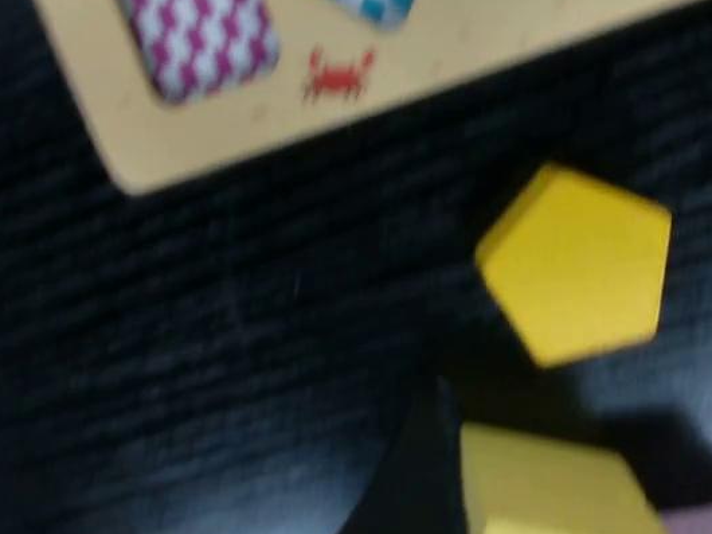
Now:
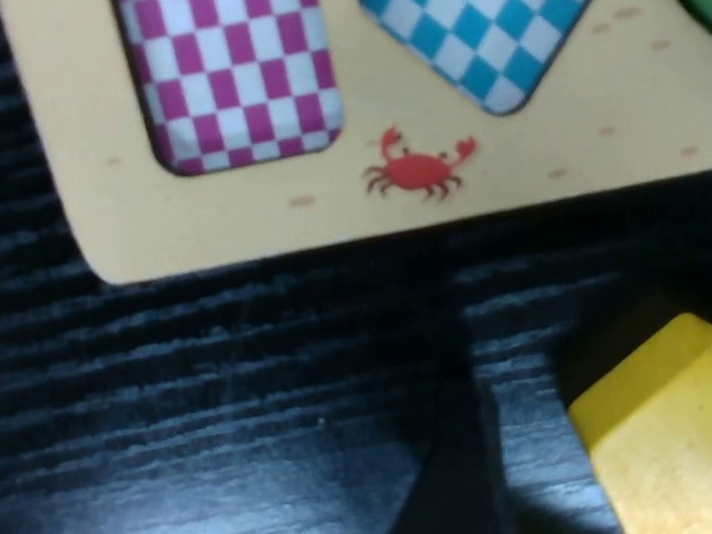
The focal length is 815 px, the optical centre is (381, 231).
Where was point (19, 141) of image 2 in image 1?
[68, 109]
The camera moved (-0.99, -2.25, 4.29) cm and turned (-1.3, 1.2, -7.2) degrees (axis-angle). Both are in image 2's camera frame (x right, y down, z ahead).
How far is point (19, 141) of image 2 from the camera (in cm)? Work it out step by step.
Match in image 1: (68, 109)
Lens distortion: small
Corrected for the turn = (68, 109) rotated by (1.3, -1.2, 7.2) degrees = (66, 49)
Shift in y = 49 - 141 = -92 px
Pixels from centre = 49 - 231 = -182 px
Depth = (focal length * move down - pixels from centre * move ahead) / shift = (815 * (-2.25) - (-182) * 4.29) / (-92) = (-1833.75 - (-780.78)) / (-92) = -1052.97 / (-92) = 11.4 cm
